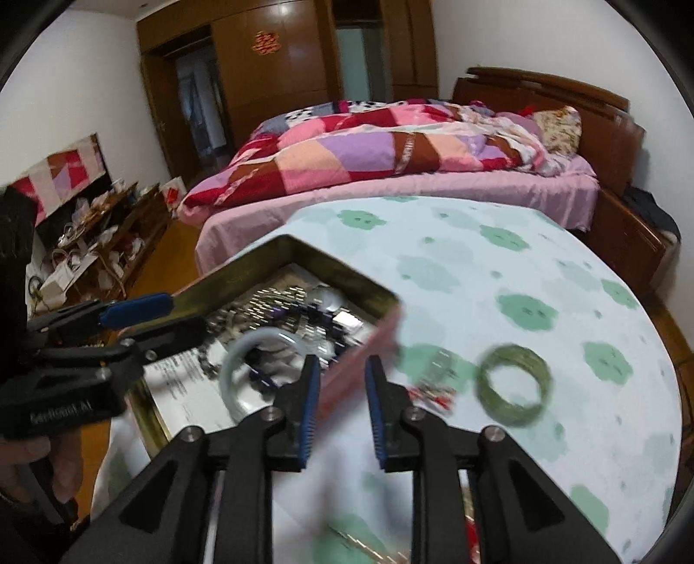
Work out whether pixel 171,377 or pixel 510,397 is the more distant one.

pixel 171,377

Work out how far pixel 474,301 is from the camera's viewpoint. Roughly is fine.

226 mm

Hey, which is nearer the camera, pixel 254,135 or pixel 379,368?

pixel 379,368

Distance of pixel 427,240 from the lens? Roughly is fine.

296 mm

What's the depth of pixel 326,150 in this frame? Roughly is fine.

782 mm

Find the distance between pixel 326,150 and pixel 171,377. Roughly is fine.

816 mm

